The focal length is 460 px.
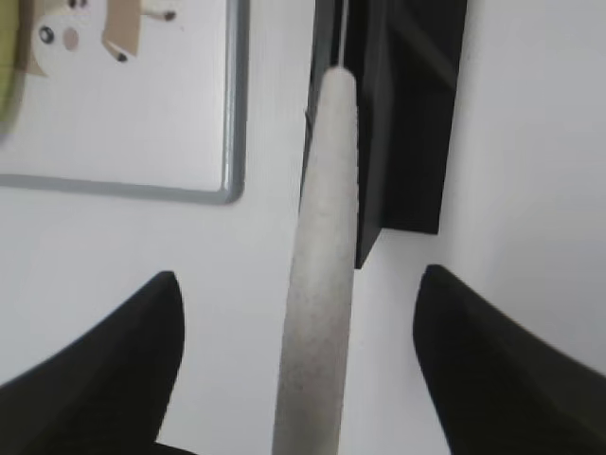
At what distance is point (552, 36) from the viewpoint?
231mm

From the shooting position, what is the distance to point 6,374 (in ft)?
1.095

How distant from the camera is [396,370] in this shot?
27.0cm

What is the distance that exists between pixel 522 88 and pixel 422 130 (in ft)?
0.172

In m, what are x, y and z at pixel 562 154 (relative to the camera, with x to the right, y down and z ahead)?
(0.131, -0.028, 0.237)

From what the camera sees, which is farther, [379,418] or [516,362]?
[379,418]

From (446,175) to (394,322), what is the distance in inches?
3.47

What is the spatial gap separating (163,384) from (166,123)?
0.201m

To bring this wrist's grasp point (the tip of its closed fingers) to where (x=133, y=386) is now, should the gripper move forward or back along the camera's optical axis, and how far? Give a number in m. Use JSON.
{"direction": "back", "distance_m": 0.031}

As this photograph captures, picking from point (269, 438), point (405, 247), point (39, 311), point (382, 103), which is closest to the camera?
point (382, 103)

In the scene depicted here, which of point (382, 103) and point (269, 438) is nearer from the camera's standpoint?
point (382, 103)

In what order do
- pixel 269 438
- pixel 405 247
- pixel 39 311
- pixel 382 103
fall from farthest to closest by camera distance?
pixel 39 311
pixel 269 438
pixel 405 247
pixel 382 103

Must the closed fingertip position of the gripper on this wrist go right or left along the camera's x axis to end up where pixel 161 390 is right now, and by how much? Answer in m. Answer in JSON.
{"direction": "left", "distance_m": 0.031}

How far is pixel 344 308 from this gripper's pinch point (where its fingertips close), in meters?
0.015

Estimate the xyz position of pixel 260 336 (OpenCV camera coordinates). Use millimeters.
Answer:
(-27, 78, 286)

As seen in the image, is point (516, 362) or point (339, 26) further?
point (339, 26)

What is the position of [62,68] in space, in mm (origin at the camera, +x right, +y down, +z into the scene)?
(-149, -87, 288)

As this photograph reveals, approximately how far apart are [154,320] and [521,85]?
0.709ft

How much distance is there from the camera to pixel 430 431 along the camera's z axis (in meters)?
0.269

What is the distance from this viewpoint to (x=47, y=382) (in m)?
0.072

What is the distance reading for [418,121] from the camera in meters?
0.245

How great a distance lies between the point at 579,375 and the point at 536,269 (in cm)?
19.1

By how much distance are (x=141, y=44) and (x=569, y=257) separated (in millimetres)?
264

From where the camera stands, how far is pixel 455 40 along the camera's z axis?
0.237 metres

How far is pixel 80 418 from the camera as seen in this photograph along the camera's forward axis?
68 millimetres

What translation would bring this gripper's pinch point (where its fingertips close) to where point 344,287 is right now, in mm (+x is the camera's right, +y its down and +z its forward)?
(12, -4, 7)

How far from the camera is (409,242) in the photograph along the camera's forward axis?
260mm
